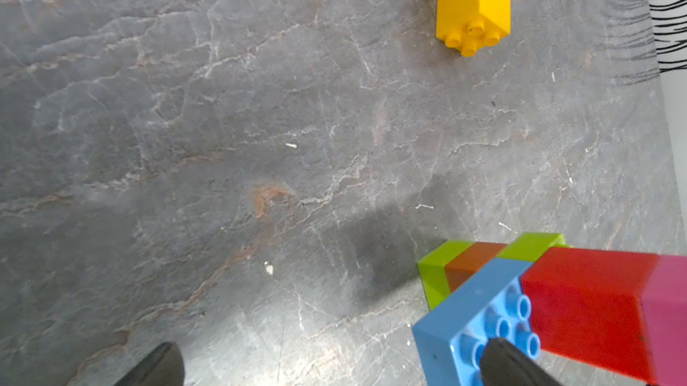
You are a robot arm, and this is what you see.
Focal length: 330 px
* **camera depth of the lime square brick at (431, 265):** 7.2 inches
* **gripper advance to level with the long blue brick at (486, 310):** 1.2 inches
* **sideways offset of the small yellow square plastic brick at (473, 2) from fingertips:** right 3.3 inches
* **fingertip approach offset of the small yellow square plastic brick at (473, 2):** 6.0 inches
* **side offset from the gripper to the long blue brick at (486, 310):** right 2.4 inches
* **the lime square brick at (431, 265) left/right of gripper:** right
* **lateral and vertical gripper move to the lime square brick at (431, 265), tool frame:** right 2.2 inches, down 1.4 inches
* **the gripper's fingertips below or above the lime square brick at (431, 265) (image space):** below
